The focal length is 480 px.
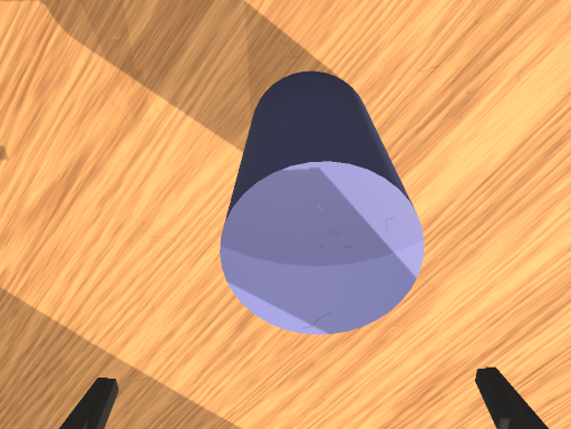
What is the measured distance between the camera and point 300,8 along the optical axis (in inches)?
5.31

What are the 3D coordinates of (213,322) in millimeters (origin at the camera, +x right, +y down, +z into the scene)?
(-28, 42, 188)

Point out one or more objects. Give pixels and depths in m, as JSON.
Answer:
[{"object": "cylinder", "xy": [318, 212], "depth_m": 0.083}]

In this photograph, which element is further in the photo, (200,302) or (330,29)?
(200,302)

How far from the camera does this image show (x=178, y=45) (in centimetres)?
14.0

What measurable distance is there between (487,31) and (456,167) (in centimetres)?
4.1

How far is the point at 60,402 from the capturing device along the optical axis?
8.30 inches

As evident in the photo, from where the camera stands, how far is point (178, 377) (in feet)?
0.664

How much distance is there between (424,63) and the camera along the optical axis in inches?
5.56

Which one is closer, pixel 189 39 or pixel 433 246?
pixel 189 39

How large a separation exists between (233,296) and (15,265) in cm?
8.1

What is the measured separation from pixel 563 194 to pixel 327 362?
4.23 inches

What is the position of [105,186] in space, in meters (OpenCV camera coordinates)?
(-0.060, -0.010, 0.161)

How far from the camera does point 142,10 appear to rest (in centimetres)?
13.6

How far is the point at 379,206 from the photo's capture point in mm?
82

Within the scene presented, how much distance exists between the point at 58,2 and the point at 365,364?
6.56 inches

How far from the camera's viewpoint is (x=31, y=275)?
17.9 centimetres
